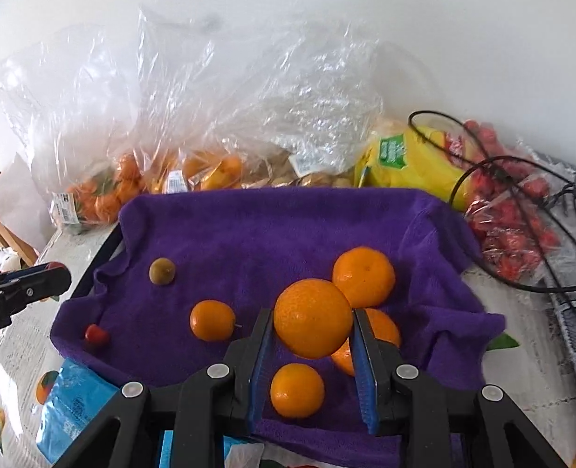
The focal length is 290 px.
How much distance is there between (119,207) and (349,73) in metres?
0.353

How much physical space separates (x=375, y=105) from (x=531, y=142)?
0.256m

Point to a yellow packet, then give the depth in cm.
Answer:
[405,160], 25.5 cm

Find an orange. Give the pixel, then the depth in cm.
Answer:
(313, 318), 10.0 cm

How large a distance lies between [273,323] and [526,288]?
0.177 meters

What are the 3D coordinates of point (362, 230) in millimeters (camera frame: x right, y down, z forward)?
(67, -3, 254)

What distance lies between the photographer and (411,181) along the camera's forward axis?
0.810 feet

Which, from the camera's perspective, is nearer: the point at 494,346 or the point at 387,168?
the point at 494,346

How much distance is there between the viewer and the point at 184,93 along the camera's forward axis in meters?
0.263

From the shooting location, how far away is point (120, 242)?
11.85 inches

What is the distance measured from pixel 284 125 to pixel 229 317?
0.634ft

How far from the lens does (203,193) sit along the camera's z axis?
0.985ft

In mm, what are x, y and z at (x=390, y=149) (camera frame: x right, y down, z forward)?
(100, -85, 263)

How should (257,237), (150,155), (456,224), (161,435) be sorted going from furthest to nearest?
(150,155) → (257,237) → (456,224) → (161,435)

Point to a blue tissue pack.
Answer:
[73,412]

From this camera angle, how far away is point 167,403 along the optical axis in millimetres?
67

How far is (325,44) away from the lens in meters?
0.227

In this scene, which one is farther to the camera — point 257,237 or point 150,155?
point 150,155

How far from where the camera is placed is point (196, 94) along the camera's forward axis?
0.870 ft

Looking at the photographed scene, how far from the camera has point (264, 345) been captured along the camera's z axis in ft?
0.307
